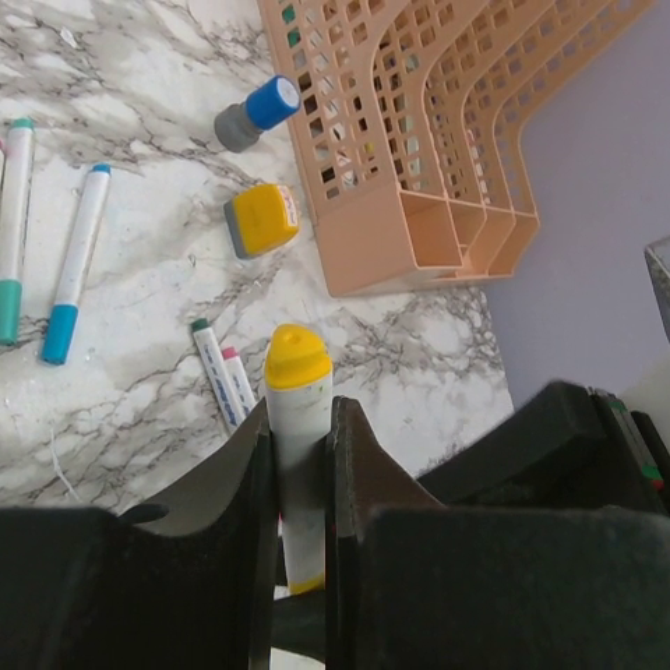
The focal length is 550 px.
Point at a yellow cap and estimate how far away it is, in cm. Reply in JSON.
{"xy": [299, 362], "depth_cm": 10.9}
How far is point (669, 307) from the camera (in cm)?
12.4
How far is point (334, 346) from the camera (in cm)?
46.2
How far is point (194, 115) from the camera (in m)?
0.397
